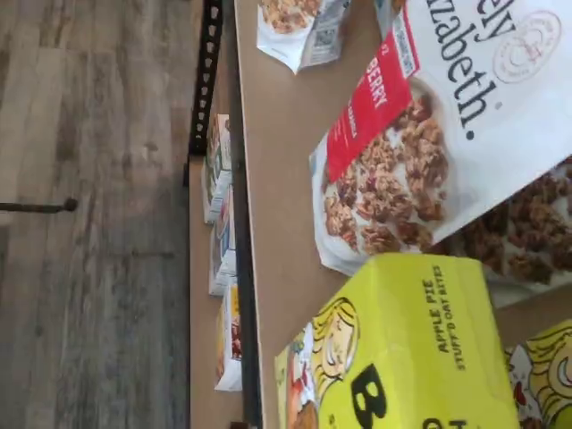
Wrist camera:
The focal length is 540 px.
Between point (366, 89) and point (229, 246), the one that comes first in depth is point (366, 89).
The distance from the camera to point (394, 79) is 12.3 inches.
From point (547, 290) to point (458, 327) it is 8.8 inches.
